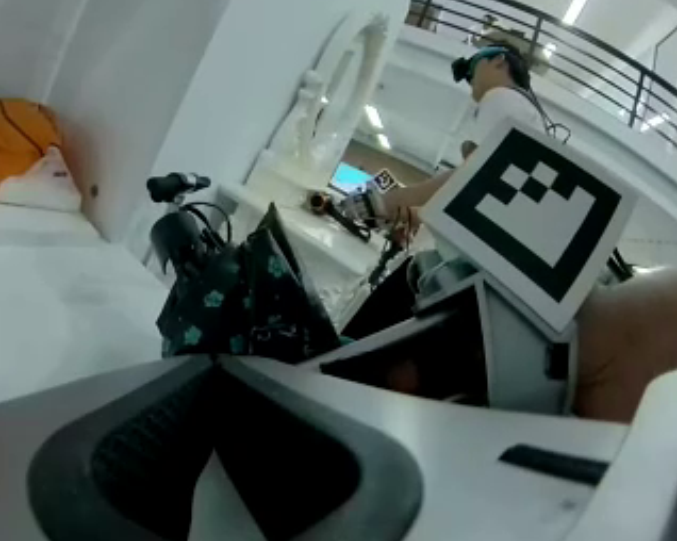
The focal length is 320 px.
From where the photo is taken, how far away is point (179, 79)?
0.247 m

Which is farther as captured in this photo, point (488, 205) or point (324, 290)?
point (324, 290)

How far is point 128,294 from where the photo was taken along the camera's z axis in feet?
0.830

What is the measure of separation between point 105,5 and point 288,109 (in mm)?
848

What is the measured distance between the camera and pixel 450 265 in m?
0.152

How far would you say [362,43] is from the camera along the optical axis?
1332 millimetres

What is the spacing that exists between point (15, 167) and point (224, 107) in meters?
0.621

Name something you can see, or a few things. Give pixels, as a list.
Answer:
- umbrella [233, 288]

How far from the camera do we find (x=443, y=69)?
138.25 inches

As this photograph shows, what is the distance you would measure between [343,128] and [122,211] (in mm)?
1531

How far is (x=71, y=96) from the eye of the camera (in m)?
0.275

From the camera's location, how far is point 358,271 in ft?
2.989

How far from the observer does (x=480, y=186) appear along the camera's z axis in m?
0.143

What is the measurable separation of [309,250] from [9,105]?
78.2 cm

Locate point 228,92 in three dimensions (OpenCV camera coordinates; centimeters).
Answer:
(-25.0, -44.5, 69.3)

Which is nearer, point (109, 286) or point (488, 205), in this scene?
point (488, 205)

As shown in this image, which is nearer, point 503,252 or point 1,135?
point 503,252

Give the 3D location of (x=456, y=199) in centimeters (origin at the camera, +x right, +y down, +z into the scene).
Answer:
(5.2, -2.9, 14.4)
